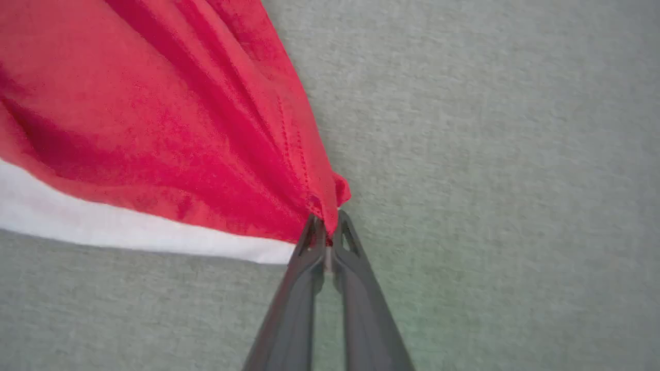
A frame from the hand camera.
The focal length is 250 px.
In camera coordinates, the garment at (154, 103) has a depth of 10.2 centimetres.
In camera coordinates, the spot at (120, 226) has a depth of 9.7 centimetres.
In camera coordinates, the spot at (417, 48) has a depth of 12.5 centimetres.
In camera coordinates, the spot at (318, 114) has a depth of 11.4 centimetres.
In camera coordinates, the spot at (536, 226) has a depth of 11.4 centimetres.
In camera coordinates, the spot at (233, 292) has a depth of 10.1 centimetres.
